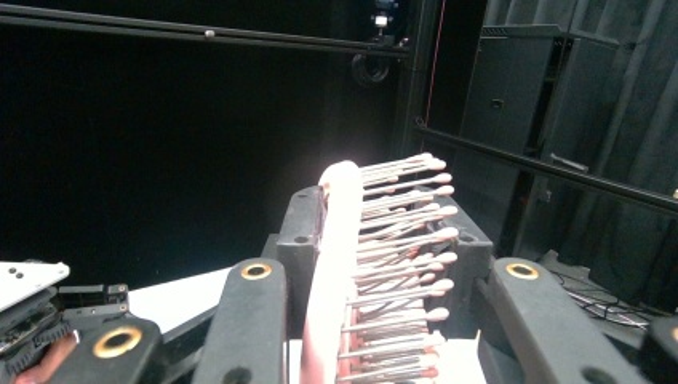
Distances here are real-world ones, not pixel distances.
| measured distance pixel x=285, y=111 to pixel x=584, y=223 | 5 ft. |
| pixel x=285, y=111 distance from viewpoint | 4 ft. |
| distance from pixel x=491, y=84 to pixel x=563, y=242 | 4 ft. |
| pixel x=75, y=256 camera range | 3 ft. |
| camera-to-pixel x=584, y=223 distance | 6 ft. |
